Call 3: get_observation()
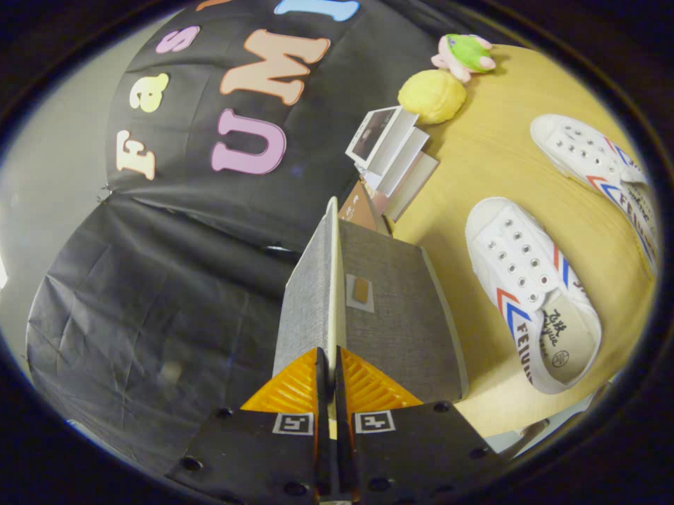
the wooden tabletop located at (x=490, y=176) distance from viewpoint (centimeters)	26.8
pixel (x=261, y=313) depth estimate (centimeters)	88.7
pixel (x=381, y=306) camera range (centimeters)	21.8
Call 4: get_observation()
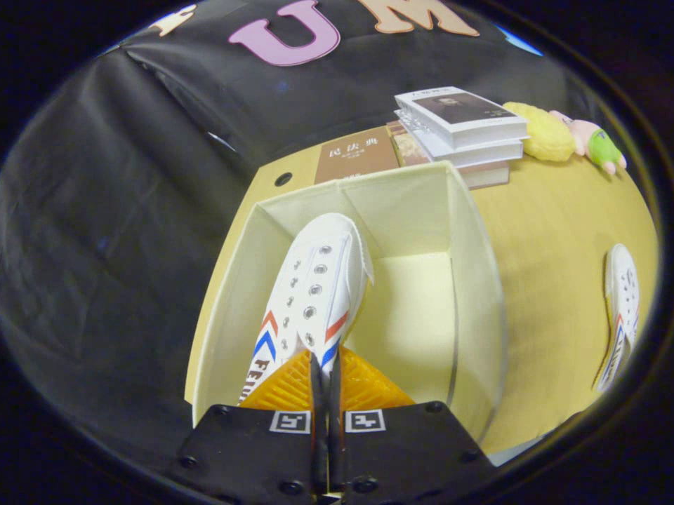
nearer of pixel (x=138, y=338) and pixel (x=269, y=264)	pixel (x=269, y=264)
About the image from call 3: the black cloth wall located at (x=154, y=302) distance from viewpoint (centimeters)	69.0
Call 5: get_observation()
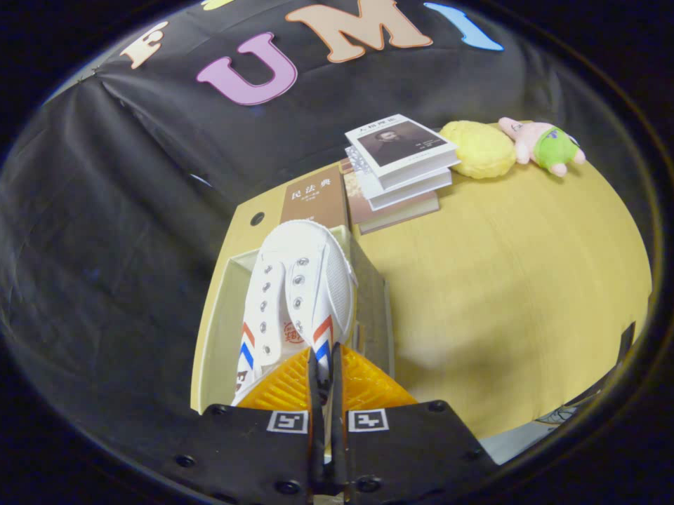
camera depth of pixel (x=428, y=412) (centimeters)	6.0
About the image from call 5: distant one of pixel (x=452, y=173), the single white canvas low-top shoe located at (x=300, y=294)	pixel (x=452, y=173)
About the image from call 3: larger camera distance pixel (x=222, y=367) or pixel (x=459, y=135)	pixel (x=222, y=367)
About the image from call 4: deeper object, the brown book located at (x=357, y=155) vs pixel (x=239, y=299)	brown book located at (x=357, y=155)
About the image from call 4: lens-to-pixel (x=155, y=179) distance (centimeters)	52.8
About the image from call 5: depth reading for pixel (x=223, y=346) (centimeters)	24.4
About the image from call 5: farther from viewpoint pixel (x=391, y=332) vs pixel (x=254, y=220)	pixel (x=254, y=220)
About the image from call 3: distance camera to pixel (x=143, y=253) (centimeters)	79.4
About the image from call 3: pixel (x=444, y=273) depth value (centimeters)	31.0
